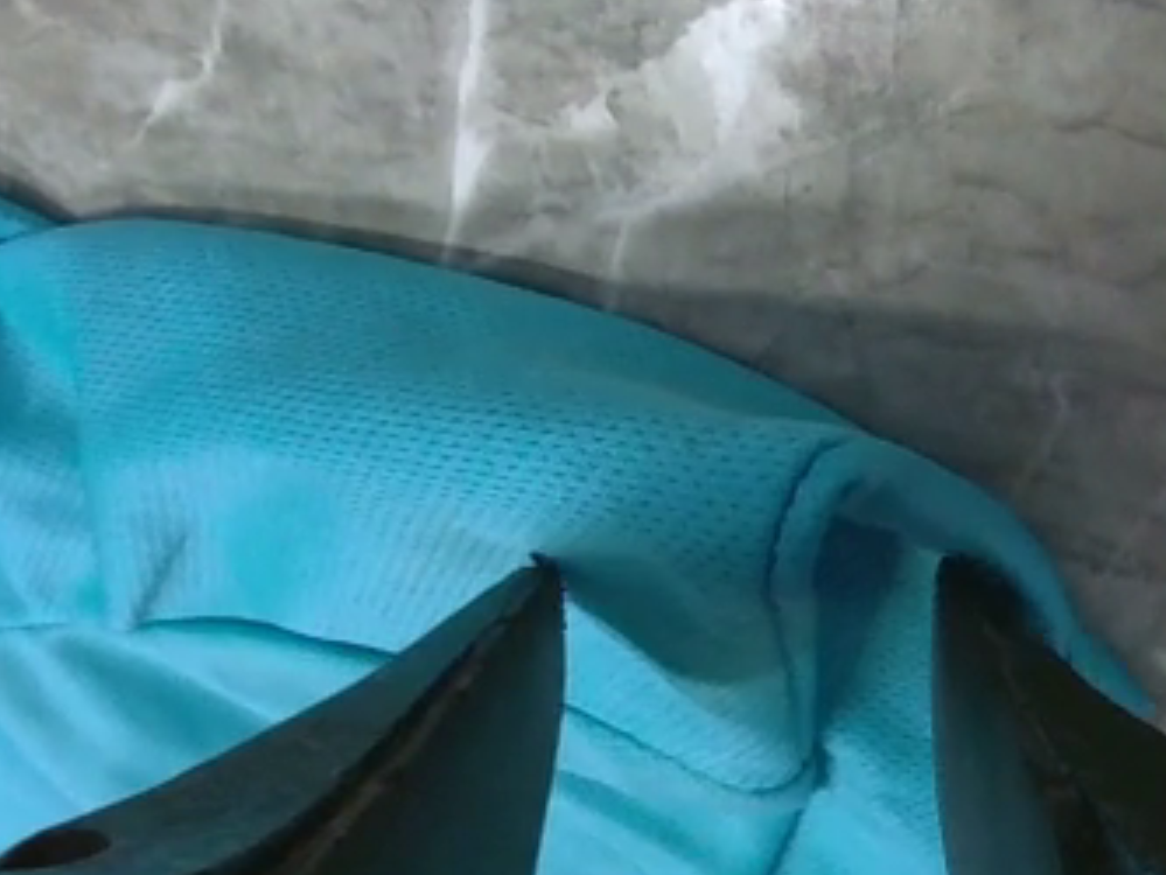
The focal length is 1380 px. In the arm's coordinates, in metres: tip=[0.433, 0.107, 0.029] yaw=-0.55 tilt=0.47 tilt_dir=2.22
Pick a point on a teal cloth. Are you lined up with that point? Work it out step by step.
Teal cloth: pixel (29, 509)
Going straight down, the gripper lands at: (742, 601)
Error right in the image ~ -0.116 m
Error up in the image ~ -0.028 m (measured in the arm's xy plane; from this camera angle, the point appears above the landing spot)
Image right, in the arm's axes = (cos(yaw), sin(yaw)) = (cos(-0.55), sin(-0.55)) = (0.853, -0.523)
Image up, in the arm's axes = (-sin(yaw), cos(yaw)) = (0.523, 0.853)
Move = error right * image right + error up * image up = -0.116 * (0.853, -0.523) + (-0.028) * (0.523, 0.853) = (-0.114, 0.037) m
Target = tip + move = (0.433, 0.107) + (-0.114, 0.037) = (0.319, 0.144) m
Distance to move = sqrt((-0.114)**2 + 0.037**2) = 0.120 m
Lined up (within 0.02 m)? 0.120 >= 0.02, so no
